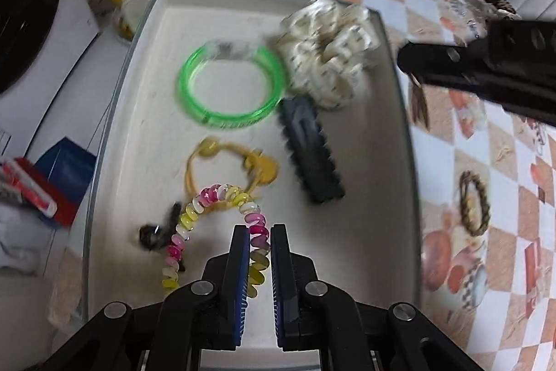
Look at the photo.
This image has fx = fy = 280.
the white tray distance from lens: 191 mm
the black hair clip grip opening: 29 mm
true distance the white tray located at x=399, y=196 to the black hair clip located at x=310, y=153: 76 mm
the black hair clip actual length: 82 mm
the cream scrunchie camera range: 213 mm
